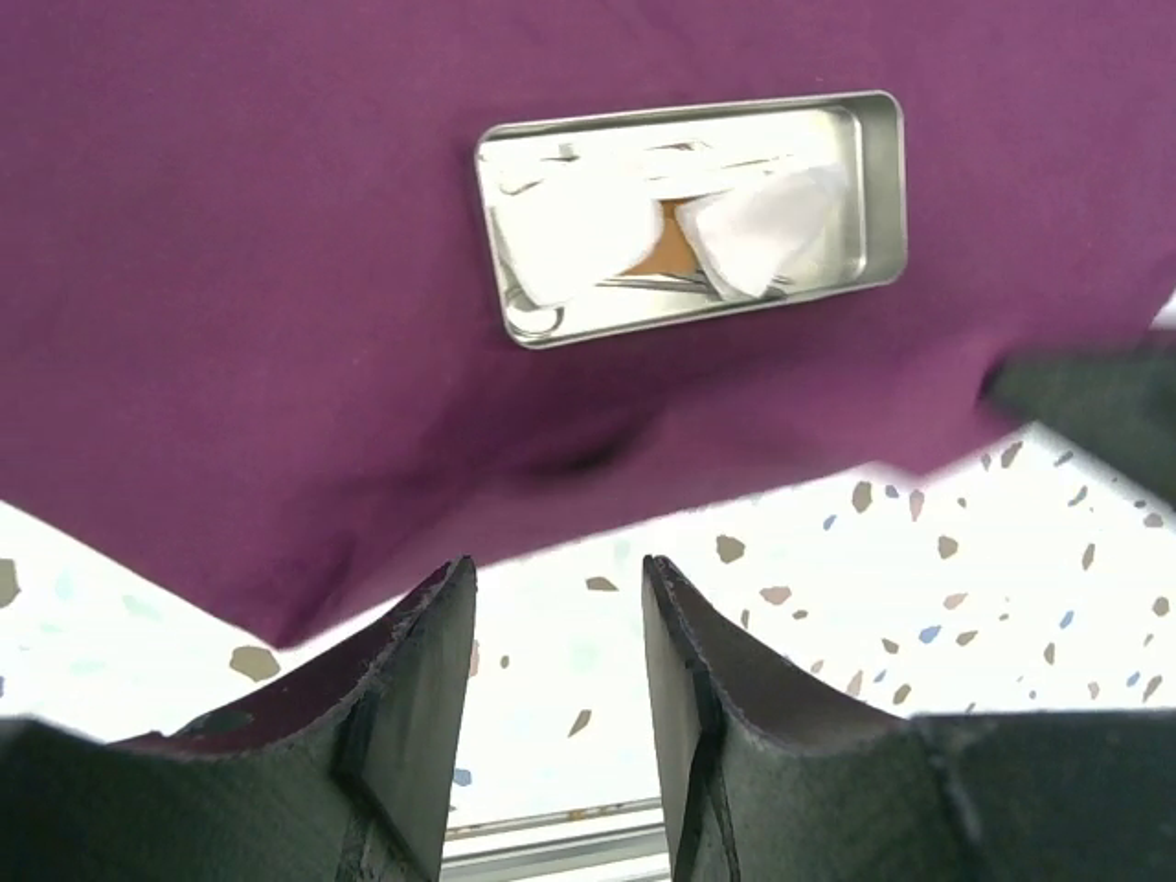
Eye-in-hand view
the silver metal tray - width ... 9.4 cm
estimated depth of the silver metal tray ... 35.4 cm
